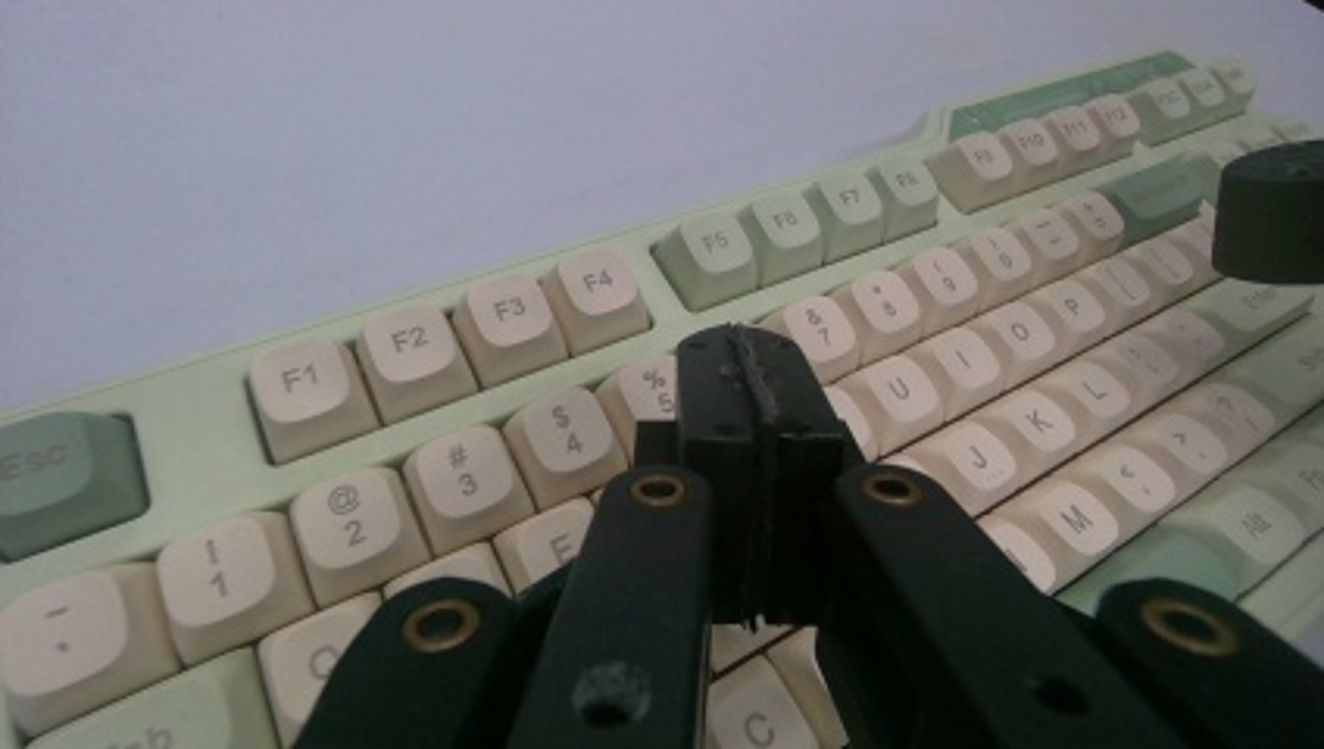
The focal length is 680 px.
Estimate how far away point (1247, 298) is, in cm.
17.2
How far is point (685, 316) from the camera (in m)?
0.146
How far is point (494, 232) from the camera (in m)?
0.194
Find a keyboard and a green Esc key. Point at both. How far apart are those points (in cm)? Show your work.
Keyboard: at (370, 454), depth ≈ 11.8 cm
Green Esc key: at (70, 466), depth ≈ 10.1 cm
Difference across the image ≈ 3.8 cm
Depth difference = 11.8 − 10.1 = 1.7 cm
Total distance = √(difference across the image² + depth difference²) = √(3.8² + 1.7²) = 4.2 cm
